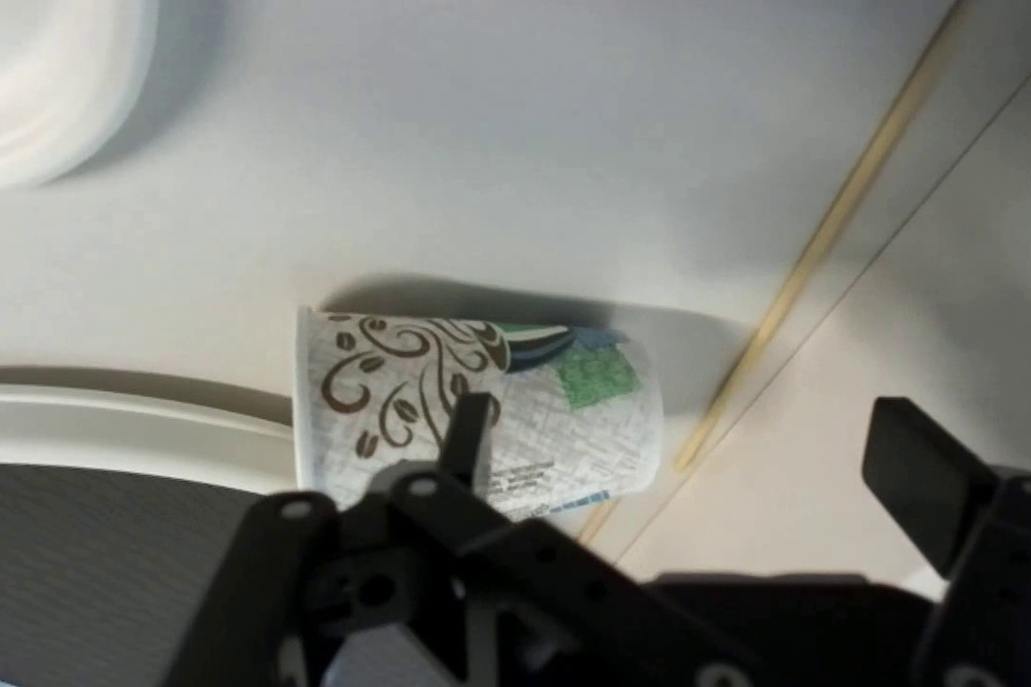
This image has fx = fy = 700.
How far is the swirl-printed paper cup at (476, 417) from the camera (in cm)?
21.7
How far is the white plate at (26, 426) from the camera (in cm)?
24.3
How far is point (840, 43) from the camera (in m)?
0.205
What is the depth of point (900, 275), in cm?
25.3
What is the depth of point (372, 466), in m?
0.195
